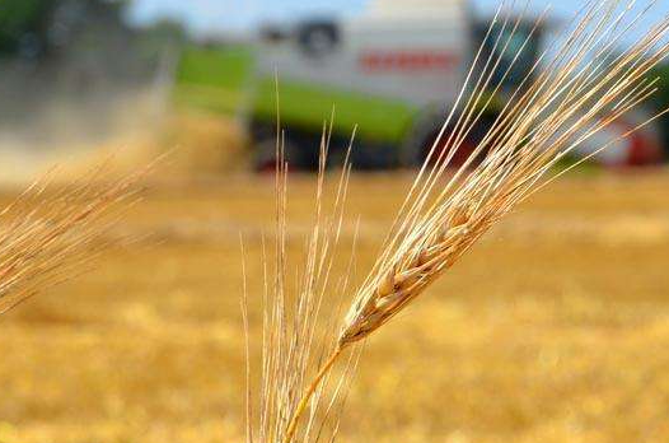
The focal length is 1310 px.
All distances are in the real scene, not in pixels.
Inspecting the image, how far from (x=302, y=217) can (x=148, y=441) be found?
19.7m

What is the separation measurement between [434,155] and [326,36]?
3438 cm

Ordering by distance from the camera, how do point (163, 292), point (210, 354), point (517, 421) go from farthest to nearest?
point (163, 292) > point (210, 354) > point (517, 421)

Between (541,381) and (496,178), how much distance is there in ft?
25.1

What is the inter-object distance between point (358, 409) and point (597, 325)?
5248 millimetres

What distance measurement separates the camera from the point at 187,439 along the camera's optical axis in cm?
612

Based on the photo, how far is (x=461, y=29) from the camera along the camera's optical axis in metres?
35.9

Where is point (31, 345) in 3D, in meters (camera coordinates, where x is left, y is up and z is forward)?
(2.33, -0.95, 10.07)

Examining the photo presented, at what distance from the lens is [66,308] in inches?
536

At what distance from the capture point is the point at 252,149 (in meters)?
35.2

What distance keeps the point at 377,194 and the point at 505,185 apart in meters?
26.2

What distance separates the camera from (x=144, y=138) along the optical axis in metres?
33.8

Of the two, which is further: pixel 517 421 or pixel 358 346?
pixel 517 421

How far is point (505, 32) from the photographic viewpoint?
3.13 ft

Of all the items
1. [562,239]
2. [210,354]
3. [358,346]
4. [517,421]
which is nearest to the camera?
[358,346]

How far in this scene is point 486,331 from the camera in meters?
11.5

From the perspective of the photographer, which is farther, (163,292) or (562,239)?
(562,239)

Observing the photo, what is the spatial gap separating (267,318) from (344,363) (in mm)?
86

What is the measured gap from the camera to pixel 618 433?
650 centimetres

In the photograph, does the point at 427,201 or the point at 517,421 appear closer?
the point at 427,201

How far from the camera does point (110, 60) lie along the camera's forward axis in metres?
41.5

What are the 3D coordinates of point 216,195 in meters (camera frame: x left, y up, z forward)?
(2.57, 0.57, 28.49)

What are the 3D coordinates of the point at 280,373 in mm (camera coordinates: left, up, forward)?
(38, -107, 930)
